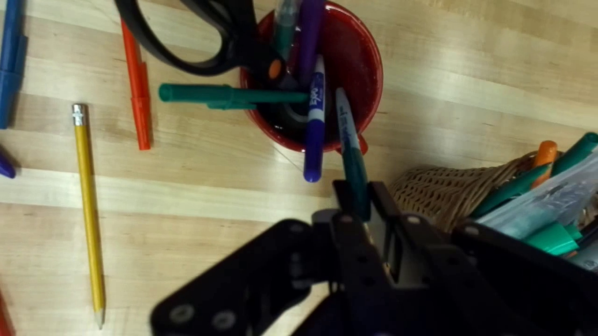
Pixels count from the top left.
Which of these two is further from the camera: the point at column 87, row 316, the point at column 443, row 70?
The farther one is the point at column 443, row 70.
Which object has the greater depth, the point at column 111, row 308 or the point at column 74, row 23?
My answer is the point at column 111, row 308.
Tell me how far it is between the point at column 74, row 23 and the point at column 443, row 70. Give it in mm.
Close to 301mm.
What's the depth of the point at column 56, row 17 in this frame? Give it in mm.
Roughly 234mm.
